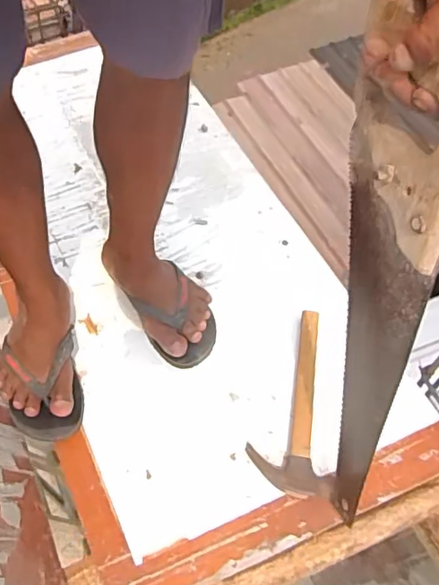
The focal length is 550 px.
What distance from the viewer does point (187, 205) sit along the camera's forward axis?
3.068 ft

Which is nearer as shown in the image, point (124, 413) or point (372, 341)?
point (372, 341)

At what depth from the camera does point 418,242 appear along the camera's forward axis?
1.352 ft

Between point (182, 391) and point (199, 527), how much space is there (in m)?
0.179

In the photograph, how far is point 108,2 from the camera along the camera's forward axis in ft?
1.571

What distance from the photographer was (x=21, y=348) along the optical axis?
71.1cm

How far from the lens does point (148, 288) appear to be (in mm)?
745

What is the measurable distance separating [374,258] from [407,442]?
351 mm

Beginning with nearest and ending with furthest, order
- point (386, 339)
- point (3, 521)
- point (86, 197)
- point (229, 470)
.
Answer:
point (386, 339) → point (3, 521) → point (229, 470) → point (86, 197)

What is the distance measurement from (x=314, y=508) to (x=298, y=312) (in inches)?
10.81

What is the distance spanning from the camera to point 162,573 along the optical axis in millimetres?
632

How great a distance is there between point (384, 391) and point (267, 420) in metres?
0.258

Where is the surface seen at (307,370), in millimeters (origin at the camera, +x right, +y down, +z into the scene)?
(118, 107, 769)

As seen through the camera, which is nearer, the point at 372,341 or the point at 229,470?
the point at 372,341

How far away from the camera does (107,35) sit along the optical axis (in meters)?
0.499

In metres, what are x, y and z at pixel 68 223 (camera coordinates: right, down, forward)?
(-0.251, -0.114, 0.900)

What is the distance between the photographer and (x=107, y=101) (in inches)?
23.62

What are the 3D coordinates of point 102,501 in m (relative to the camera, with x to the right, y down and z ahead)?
(-0.145, 0.258, 0.665)

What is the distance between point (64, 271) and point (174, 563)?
447mm

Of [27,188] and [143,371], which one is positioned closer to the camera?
[27,188]

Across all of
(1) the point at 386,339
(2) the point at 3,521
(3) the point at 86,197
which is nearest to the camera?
(1) the point at 386,339

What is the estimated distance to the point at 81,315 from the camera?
0.809m

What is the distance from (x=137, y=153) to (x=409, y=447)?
49.4cm
